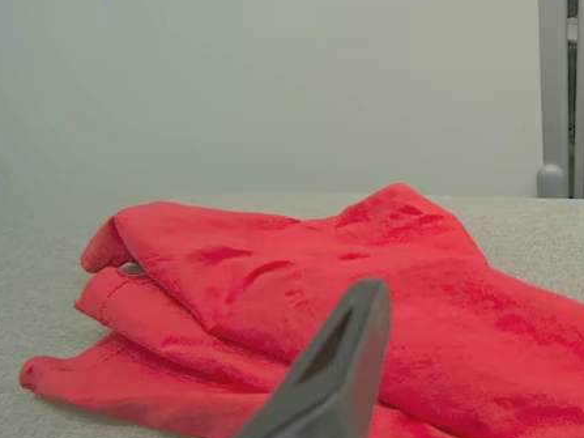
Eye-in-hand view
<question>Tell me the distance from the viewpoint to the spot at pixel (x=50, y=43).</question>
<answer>Roughly 109.3 centimeters.</answer>
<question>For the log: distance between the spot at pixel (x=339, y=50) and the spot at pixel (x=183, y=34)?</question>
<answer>Straight line: 22.8 centimeters.</answer>
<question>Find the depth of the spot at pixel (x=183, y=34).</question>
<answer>About 99.1 centimeters from the camera.</answer>
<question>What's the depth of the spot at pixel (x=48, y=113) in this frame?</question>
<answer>It's 116.0 centimeters away.</answer>
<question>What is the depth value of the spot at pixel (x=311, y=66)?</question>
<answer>I'd estimate 93.0 centimeters.</answer>
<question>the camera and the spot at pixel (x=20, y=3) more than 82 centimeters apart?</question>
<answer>Yes.</answer>
